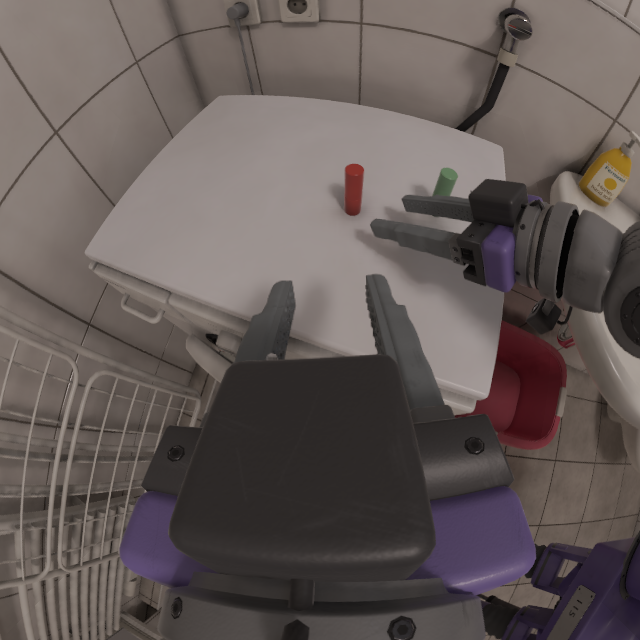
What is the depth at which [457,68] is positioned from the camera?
35.2 centimetres

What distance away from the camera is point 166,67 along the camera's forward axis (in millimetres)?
455

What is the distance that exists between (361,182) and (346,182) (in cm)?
1.6

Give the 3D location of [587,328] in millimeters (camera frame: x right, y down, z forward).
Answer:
(372, 12, 291)

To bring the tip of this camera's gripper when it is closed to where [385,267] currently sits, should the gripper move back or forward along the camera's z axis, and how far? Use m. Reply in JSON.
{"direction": "forward", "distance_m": 0.148}

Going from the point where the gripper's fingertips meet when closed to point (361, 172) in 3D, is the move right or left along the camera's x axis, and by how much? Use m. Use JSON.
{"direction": "right", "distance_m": 0.038}

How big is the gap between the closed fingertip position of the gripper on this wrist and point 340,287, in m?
0.144

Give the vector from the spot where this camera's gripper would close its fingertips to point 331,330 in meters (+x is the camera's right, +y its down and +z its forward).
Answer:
(0.006, 0.027, 0.126)

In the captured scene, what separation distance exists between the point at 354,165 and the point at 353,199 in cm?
4.1

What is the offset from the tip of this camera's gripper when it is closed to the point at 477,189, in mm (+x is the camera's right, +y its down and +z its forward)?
(105, -75, 6)

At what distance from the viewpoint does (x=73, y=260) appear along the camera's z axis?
43.7cm

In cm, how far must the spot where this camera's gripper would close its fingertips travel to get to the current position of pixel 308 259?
16.6

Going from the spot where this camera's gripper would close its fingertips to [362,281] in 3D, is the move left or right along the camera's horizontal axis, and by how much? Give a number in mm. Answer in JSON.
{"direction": "right", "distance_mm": 40}

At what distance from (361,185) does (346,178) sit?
19 millimetres

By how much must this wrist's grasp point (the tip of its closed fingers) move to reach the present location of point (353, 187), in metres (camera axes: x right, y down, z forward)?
(0.031, -0.127, 0.129)

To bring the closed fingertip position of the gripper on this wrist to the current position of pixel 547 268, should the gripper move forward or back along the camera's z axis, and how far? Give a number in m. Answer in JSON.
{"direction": "back", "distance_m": 0.029}

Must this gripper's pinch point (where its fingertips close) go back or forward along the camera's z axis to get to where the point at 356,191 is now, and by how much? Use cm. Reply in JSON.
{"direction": "forward", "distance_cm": 13.5}

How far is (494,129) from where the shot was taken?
1.408 ft

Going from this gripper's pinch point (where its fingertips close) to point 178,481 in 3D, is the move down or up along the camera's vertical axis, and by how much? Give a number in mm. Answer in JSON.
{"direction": "down", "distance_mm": 52}

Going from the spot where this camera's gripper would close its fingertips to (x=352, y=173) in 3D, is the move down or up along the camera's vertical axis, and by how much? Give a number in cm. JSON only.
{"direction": "up", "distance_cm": 13.6}
